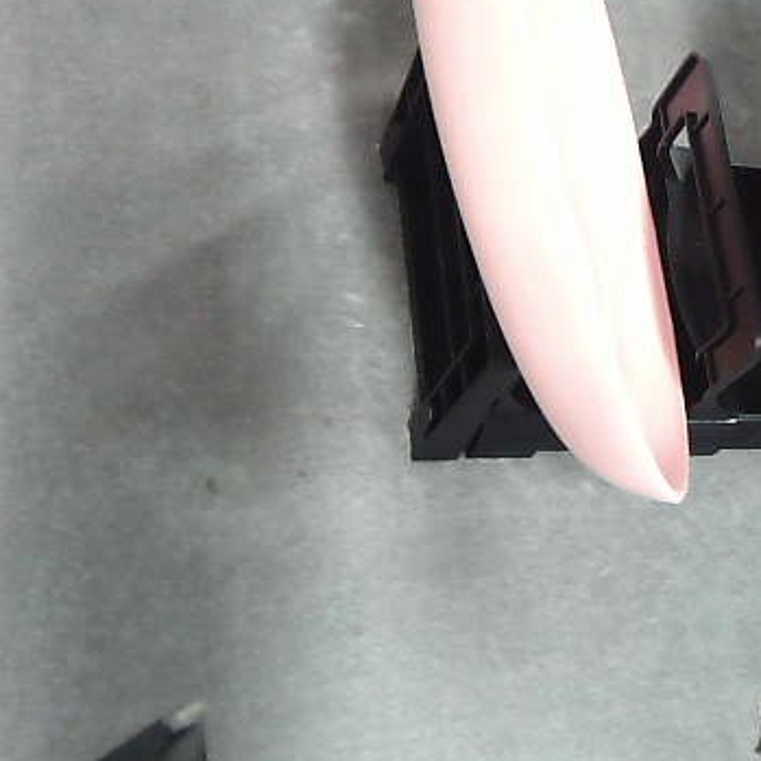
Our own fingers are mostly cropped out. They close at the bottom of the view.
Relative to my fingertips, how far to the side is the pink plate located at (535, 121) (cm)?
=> 0.9 right
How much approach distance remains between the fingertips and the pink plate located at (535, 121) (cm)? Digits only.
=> 10.1
